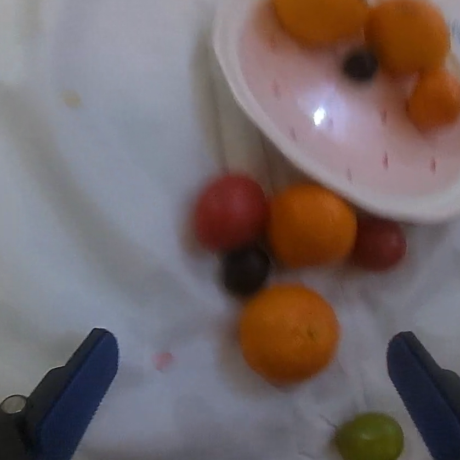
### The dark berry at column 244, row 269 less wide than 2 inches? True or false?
True

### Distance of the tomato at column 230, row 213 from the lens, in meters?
It's 0.141 meters away.

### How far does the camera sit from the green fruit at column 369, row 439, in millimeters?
Looks like 131 millimeters.

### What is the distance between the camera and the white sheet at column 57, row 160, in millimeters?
Somewhere near 128 millimeters.

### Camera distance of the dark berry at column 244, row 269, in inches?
5.9 inches, roughly.

